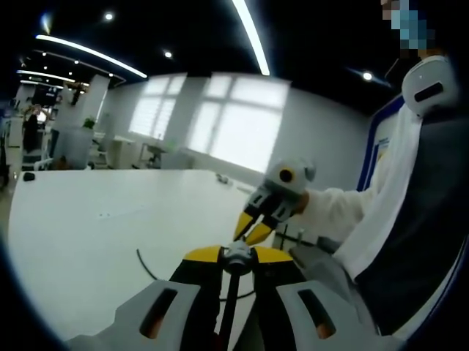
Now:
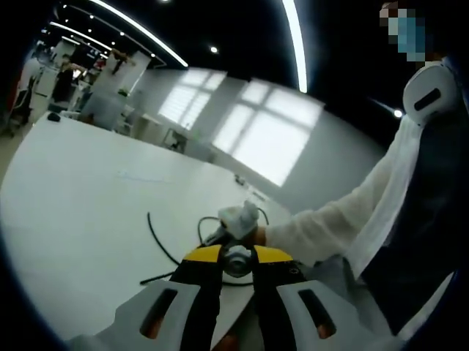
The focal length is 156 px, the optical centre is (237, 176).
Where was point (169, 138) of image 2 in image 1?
[145, 153]
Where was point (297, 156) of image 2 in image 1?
[274, 139]
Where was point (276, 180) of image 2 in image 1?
[259, 168]
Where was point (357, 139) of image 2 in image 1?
[330, 109]
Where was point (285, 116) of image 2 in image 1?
[253, 103]
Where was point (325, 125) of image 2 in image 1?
[295, 102]
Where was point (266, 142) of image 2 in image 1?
[240, 134]
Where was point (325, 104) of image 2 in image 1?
[291, 81]
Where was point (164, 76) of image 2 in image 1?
[126, 92]
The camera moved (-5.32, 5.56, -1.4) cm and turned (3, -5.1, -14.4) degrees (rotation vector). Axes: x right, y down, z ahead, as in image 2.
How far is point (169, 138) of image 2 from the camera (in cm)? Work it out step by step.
In image 1: (145, 153)
Lens distortion: too large to triangulate
Depth by eye ≈ 310.1 cm
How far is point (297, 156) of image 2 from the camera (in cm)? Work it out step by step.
In image 1: (274, 139)
Lens distortion: small
Corrected for the turn = (274, 139) rotated by (-3, 5.1, 14.4) degrees = (296, 159)
Parallax in y = 159 - 156 = 3 px, too small to triangulate
Depth by eye ≈ 241.3 cm
